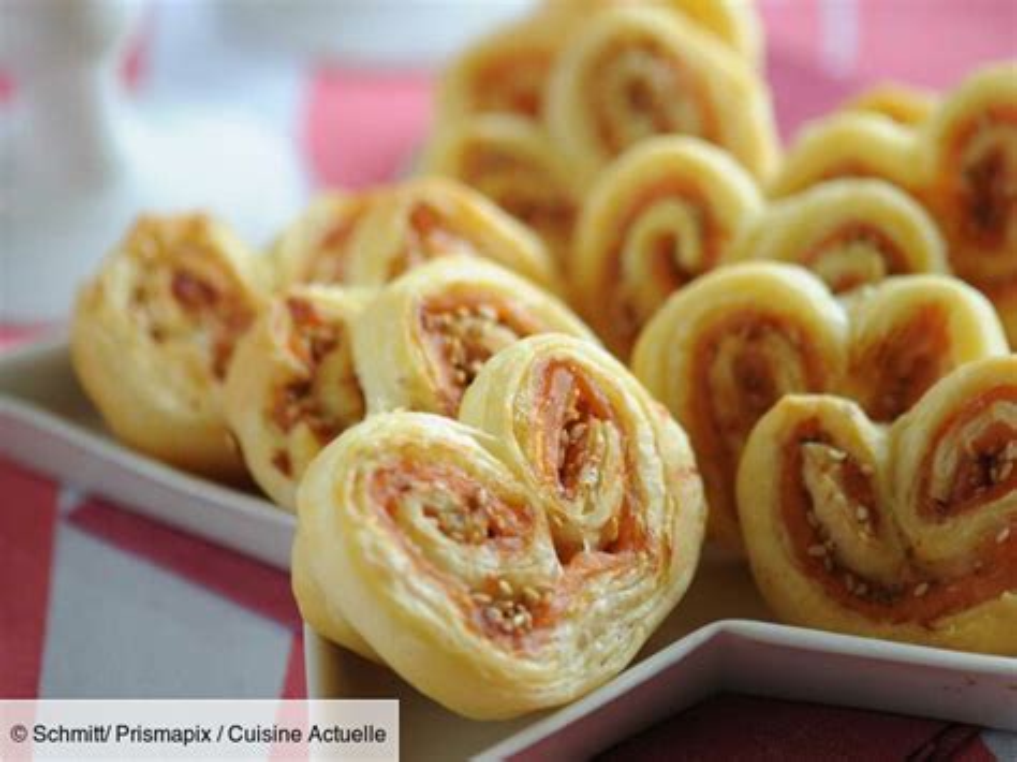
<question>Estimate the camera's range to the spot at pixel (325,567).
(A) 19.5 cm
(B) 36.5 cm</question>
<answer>B</answer>
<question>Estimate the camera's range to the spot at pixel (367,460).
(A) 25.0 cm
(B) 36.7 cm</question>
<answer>B</answer>
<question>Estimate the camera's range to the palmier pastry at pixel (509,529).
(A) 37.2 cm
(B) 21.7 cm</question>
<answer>A</answer>
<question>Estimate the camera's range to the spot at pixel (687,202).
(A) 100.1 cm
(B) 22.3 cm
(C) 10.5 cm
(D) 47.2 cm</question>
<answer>D</answer>
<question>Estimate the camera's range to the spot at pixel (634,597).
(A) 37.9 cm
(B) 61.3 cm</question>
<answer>A</answer>
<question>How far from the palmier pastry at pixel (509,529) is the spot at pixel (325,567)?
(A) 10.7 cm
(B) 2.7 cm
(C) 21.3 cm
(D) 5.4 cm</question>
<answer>B</answer>
